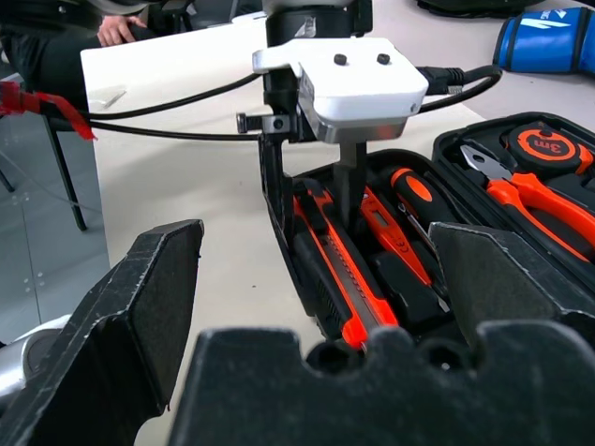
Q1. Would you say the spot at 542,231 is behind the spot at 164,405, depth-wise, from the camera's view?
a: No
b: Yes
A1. b: Yes

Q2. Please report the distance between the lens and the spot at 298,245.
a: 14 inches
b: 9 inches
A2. b: 9 inches

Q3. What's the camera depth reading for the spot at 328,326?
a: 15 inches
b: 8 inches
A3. b: 8 inches

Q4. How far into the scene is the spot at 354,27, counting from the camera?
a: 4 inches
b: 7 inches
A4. b: 7 inches

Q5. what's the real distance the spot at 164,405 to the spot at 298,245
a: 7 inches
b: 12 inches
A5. a: 7 inches

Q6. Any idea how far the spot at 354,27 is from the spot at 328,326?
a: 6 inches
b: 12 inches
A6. a: 6 inches

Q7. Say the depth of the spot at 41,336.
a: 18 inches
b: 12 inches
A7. b: 12 inches

